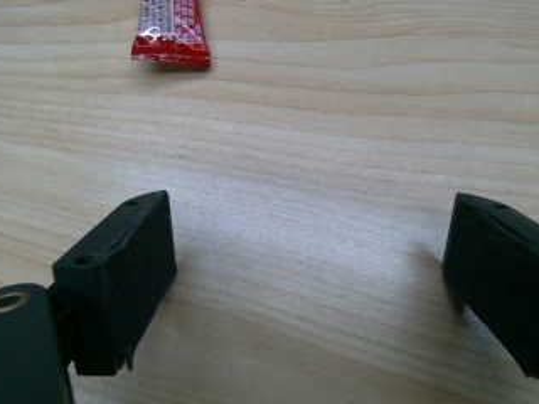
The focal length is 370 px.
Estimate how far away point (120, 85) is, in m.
0.134
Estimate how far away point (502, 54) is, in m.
0.144
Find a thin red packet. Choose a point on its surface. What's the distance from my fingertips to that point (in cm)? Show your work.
Where the fingertips would meet: at (307, 229), depth ≈ 11.2 cm
Thin red packet: at (169, 42), depth ≈ 13.1 cm
Forward = object depth - fingertip depth = 13.1 - 11.2 = 1.9 cm
Right of the fingertips ≈ -4.8 cm
Down from the fingertips ≈ -6.6 cm
Distance = sqrt(forward^2 + right^2 + down^2) = sqrt(1.9^2 + (-4.8)^2 + (-6.6)^2) = 8.4 cm
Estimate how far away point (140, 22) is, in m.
0.133
